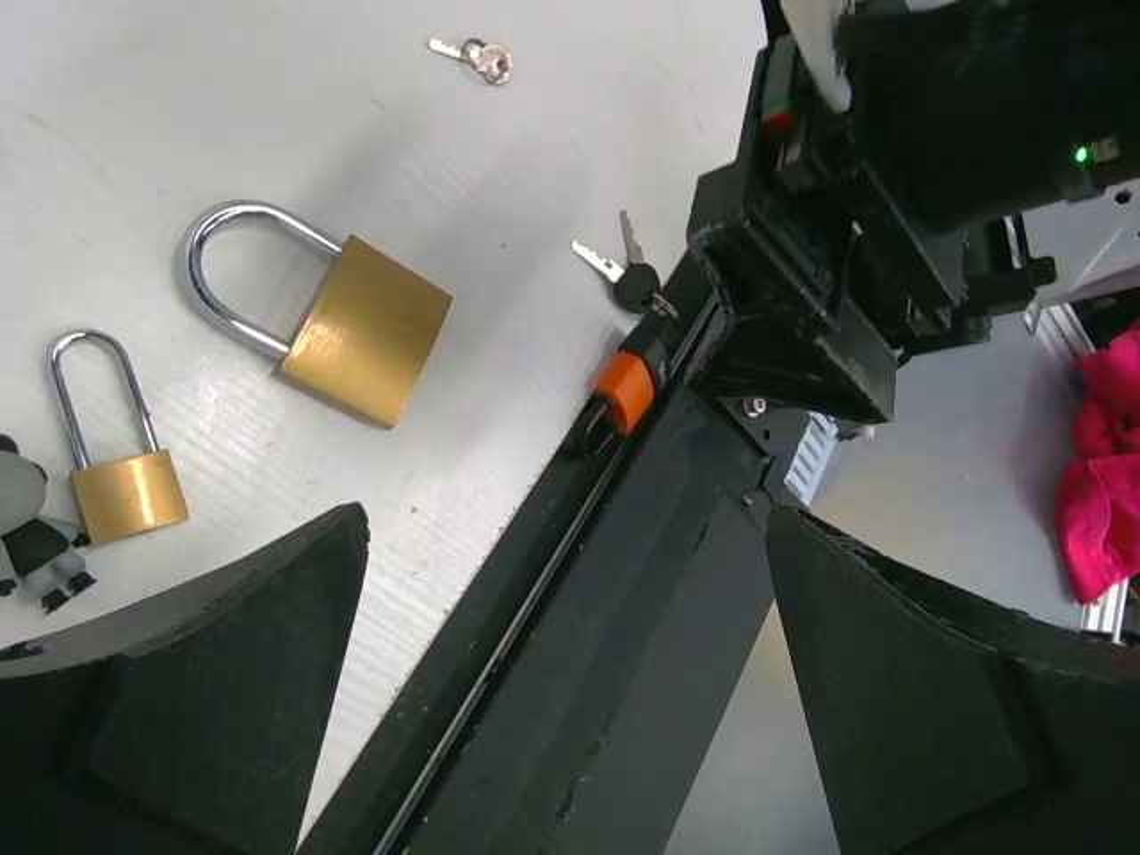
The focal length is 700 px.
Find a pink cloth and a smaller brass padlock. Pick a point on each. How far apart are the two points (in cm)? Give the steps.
Pink cloth: pixel (1099, 483), depth: about 62.0 cm
Smaller brass padlock: pixel (116, 471), depth: about 23.0 cm
Difference in the image plane: about 62.5 cm
Depth difference = 62.0 - 23.0 = 39.0 cm
Distance = sqrt(difference in the image plane^2 + depth difference^2) = sqrt(62.5^2 + 39.0^2) = 73.7 cm
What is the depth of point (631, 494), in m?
0.364
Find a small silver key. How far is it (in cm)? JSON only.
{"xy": [478, 59], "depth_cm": 34.1}
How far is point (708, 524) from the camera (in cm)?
38.9
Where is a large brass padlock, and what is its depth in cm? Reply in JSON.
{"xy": [337, 310], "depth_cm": 27.4}
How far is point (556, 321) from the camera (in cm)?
35.2
